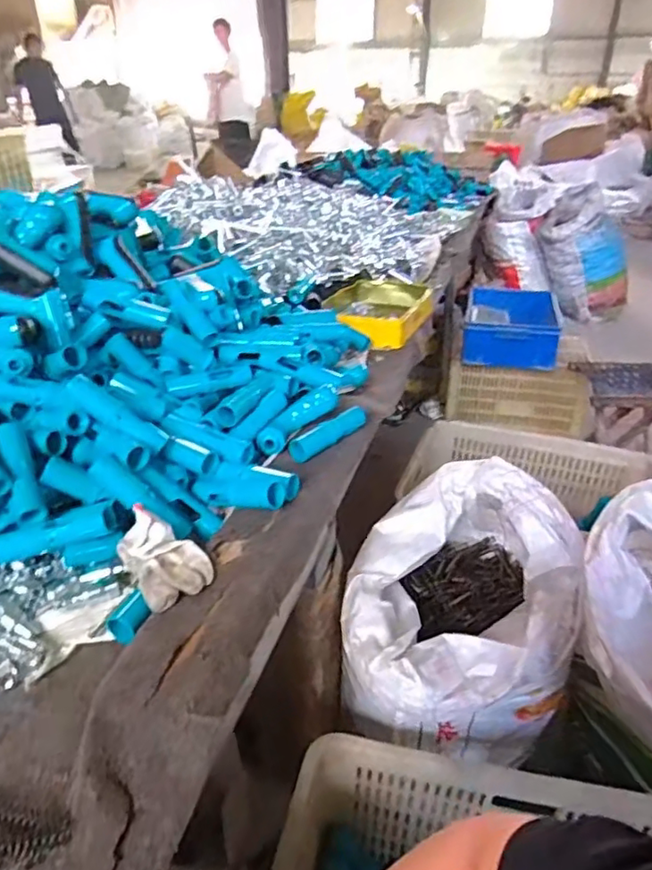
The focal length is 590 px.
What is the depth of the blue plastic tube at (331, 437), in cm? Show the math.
Edges: (290, 456), (365, 412)
Actual size ≈ 11.3 cm
Apparent size = sqrt((365 - 290)^2 + (456 - 412)^2) = 87 px
Distance = focal length * actual size / apparent size = 590 * 11.3 / 87 = 76.6 cm
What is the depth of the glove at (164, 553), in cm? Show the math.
Edges: (135, 504), (191, 596)
Actual size ≈ 10.3 cm
Apparent size = sqrt((191 - 135)^2 + (596 - 504)^2) = 108 px
Distance = focal length * actual size / apparent size = 590 * 10.3 / 108 = 56.3 cm
